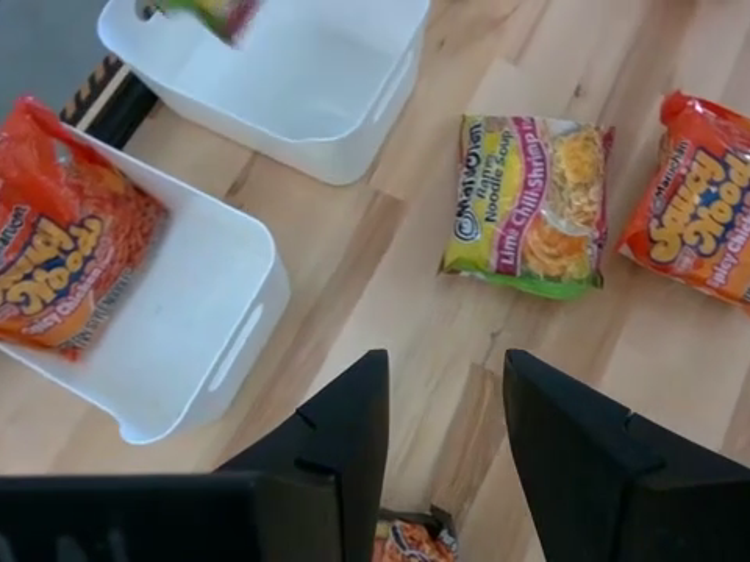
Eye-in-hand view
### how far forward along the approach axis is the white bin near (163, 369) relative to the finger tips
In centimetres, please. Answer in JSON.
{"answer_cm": 21.1}

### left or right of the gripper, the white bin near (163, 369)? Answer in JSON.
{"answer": "left"}

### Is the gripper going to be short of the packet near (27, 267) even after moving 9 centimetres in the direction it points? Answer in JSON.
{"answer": true}

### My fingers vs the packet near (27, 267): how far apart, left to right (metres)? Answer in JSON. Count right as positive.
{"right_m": -0.231}

